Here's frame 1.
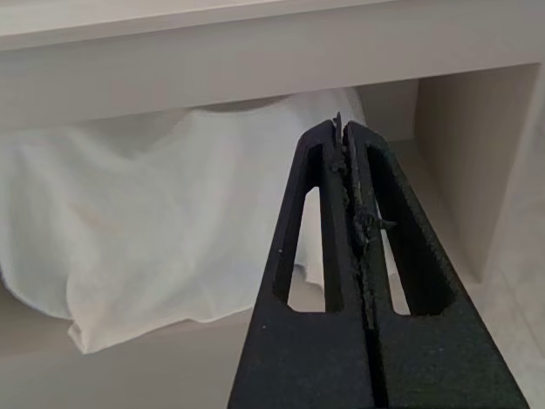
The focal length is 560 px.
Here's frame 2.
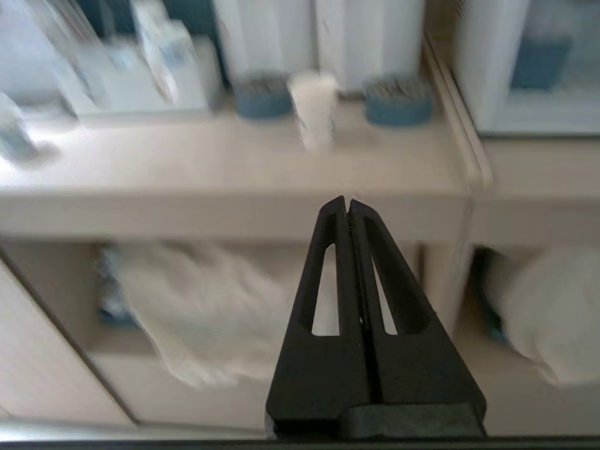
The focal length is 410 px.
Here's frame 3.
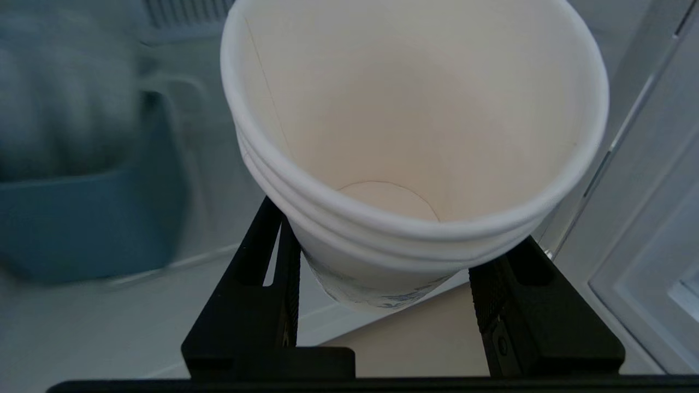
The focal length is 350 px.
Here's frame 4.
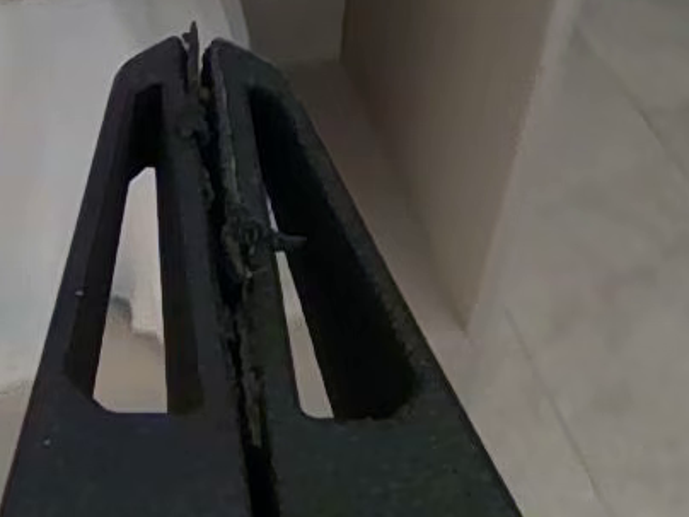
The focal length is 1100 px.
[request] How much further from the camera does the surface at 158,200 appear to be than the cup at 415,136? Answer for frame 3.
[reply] Looks like 0.057 metres.
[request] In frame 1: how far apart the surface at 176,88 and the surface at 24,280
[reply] 0.432 metres
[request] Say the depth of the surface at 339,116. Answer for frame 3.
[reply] I'd say 0.140 metres.
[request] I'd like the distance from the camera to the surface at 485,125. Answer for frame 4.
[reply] Its depth is about 0.794 metres.
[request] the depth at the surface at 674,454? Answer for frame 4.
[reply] Somewhere near 1.327 metres.
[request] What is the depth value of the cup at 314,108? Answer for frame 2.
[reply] It's roughly 0.627 metres from the lens.
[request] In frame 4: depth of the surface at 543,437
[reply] I'd estimate 1.318 metres.
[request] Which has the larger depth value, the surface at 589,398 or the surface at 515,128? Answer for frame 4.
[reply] My answer is the surface at 589,398.
